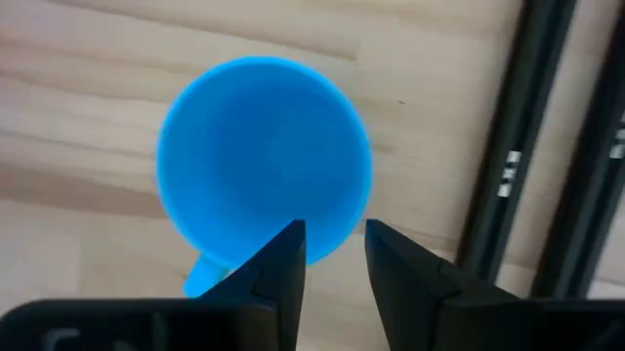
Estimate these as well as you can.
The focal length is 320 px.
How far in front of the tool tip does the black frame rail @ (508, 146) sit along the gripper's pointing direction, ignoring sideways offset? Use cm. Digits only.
10

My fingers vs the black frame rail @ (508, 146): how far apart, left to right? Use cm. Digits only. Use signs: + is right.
11

